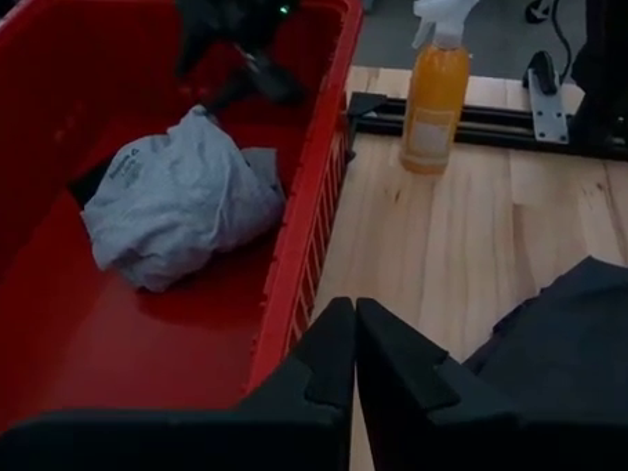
Query: Is point (236, 391) or point (149, 13) the nearer one?
1. point (149, 13)
2. point (236, 391)
Result: 2.
Query: Please compare point (348, 260) and point (86, 341) and say which is nearer to the camera.
1. point (348, 260)
2. point (86, 341)
Result: 2.
Query: What's the range from the camera to point (10, 104)?
1. 55 centimeters
2. 37 centimeters
Result: 1.
Query: Looking at this photo, what's the depth of point (26, 200)?
1. 59 centimeters
2. 128 centimeters
Result: 1.
Query: I'd like the distance from the camera to point (202, 76).
1. 40 centimeters
2. 66 centimeters
Result: 2.
Query: Length of the straight line joining point (86, 341) and point (348, 260)?
1. 33 centimeters
2. 51 centimeters
Result: 1.
